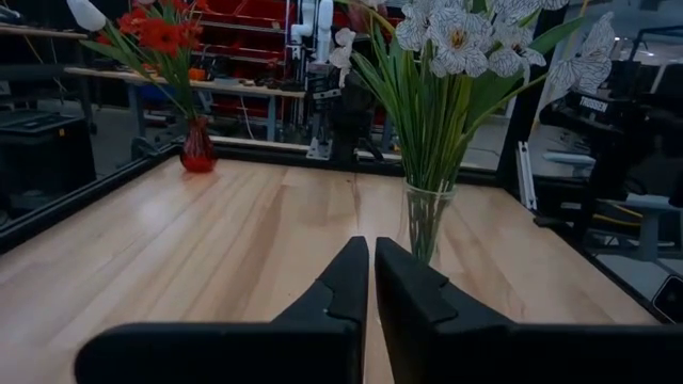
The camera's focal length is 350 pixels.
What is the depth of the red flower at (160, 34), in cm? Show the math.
True size ≈ 4.4 cm
Opposite edges: (156, 50), (165, 22)
Size in pixels = √((165 − 156)² + (50 − 22)²) = 29 px
Distance = focal length × true size / size in pixels = 350 × 4.4 / 29 = 53.1 cm
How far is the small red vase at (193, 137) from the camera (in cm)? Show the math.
True size ≈ 10.1 cm
Opposite edges: (189, 119), (201, 172)
Size in pixels = √((201 − 189)² + (172 − 119)²) = 54 px
Distance = focal length × true size / size in pixels = 350 × 10.1 / 54 = 65.5 cm
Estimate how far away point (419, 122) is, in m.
0.255
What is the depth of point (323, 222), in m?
0.527
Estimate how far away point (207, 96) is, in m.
3.953
